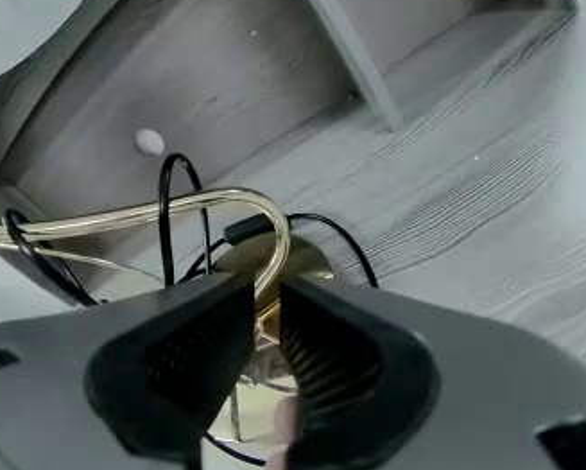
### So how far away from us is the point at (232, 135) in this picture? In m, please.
About 0.35 metres

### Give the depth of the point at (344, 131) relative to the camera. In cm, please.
About 28 centimetres

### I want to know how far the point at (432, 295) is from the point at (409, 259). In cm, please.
About 3 centimetres

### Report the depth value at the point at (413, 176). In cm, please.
About 20 centimetres

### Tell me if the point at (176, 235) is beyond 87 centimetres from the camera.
No

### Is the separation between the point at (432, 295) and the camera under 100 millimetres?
No

